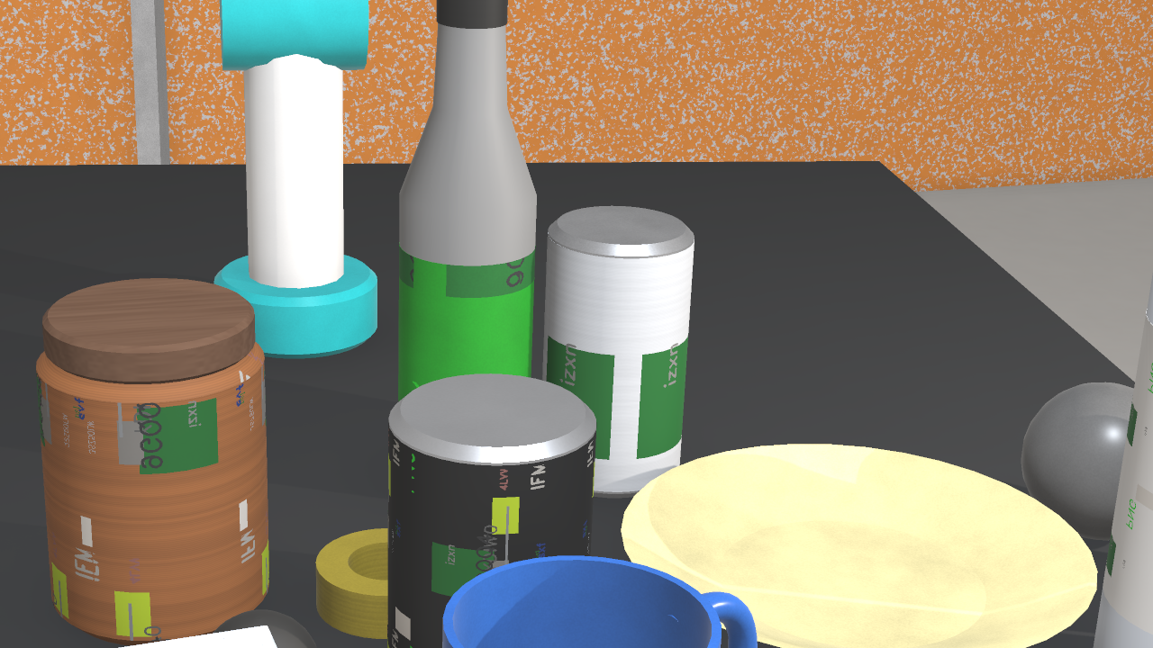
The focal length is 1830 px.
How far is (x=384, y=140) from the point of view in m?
3.309

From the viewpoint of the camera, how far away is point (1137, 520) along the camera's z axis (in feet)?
2.152

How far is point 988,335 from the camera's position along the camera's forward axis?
1.057 m

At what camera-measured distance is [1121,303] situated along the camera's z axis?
10.192 feet

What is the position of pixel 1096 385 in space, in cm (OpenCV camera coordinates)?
(22.9, 2.7, 80.3)

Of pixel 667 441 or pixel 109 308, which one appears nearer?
pixel 109 308

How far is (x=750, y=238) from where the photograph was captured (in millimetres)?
1211

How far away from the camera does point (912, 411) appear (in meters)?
0.946

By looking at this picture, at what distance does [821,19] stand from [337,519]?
283.8 cm

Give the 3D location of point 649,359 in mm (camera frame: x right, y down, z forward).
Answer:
(33, 16, 811)

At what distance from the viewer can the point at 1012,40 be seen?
143.78 inches

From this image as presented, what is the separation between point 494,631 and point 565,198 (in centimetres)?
71.0

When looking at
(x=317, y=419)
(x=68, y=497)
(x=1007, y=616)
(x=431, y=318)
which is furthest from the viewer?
(x=317, y=419)

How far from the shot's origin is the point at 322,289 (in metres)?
0.982

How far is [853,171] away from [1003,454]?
0.511 meters

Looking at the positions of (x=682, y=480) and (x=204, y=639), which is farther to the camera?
(x=682, y=480)

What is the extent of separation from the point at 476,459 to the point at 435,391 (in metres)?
0.053
